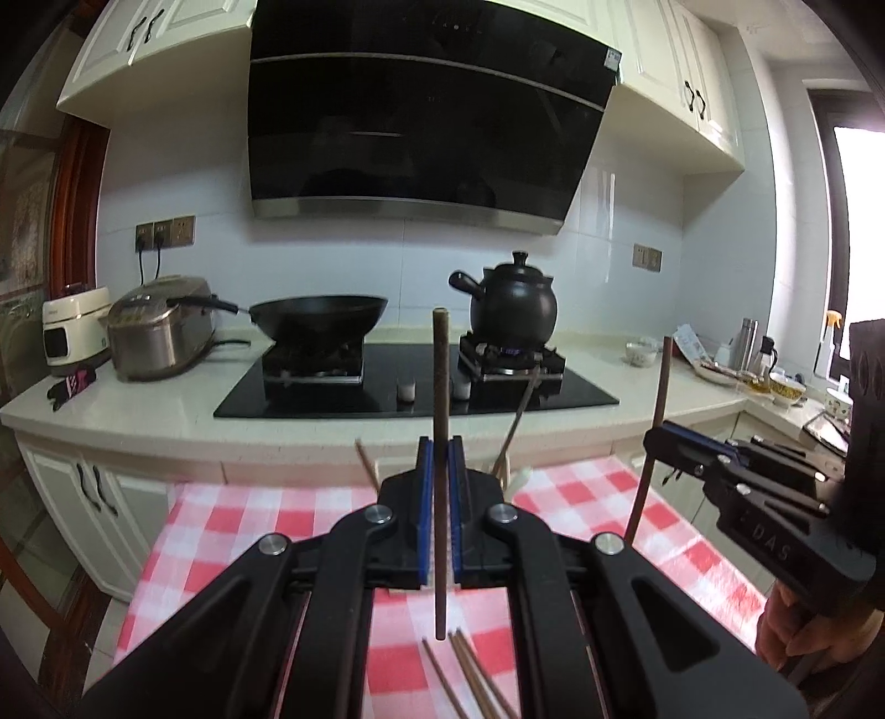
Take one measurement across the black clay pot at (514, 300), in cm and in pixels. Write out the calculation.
Physical size ≈ 19.6 cm
Edge pixels: (496, 266), (523, 349)
Apparent size = √((523 − 496)² + (349 − 266)²) = 87 px
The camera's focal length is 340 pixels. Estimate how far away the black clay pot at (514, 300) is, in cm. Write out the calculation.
Depth = focal length × physical size / apparent size = 340 × 19.6 / 87 = 76.6 cm
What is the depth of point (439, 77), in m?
0.58
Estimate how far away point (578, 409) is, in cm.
63.6
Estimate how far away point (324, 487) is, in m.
0.50
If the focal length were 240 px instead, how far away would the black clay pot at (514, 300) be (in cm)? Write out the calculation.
Depth = focal length × physical size / apparent size = 240 × 19.6 / 87 = 54.1 cm
